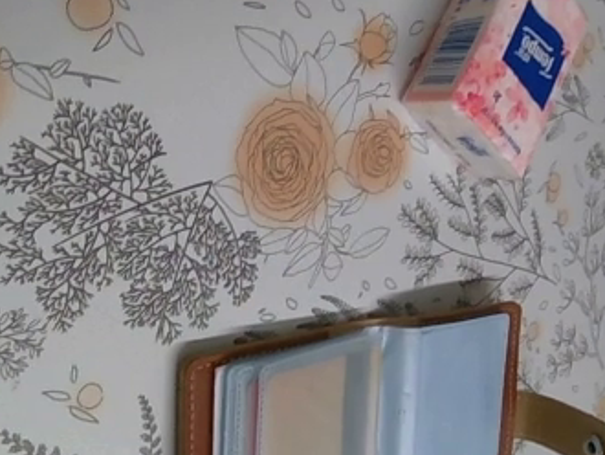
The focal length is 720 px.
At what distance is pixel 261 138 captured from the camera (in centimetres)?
21.7

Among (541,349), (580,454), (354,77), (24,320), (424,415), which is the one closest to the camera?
(24,320)

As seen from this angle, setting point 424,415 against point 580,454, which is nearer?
point 424,415

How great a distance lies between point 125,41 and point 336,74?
7.7 centimetres

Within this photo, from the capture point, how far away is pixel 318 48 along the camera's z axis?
0.227 m

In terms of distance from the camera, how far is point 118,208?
0.620 ft

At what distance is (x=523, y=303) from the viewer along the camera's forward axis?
330mm

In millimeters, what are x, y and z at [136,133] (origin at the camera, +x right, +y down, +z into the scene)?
(-45, -25, 189)

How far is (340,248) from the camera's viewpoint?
24.7cm

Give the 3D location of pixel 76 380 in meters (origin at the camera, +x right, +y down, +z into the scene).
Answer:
(-0.060, 0.040, 0.188)

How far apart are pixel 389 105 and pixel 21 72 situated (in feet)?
0.430

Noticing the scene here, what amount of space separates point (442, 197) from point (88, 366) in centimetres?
15.2

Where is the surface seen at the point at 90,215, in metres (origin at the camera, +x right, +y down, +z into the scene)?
(-0.055, -0.003, 0.184)

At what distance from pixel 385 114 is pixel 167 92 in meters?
0.089

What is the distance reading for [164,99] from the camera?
0.634 ft

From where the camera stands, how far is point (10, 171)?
16.8cm

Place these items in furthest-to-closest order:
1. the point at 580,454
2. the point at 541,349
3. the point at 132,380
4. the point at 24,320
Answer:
1. the point at 541,349
2. the point at 580,454
3. the point at 132,380
4. the point at 24,320

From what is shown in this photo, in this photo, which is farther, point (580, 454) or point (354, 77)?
point (580, 454)

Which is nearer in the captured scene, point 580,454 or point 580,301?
point 580,454

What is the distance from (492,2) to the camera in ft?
0.809

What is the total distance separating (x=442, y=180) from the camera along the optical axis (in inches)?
10.98

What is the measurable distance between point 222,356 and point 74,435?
4.7 centimetres
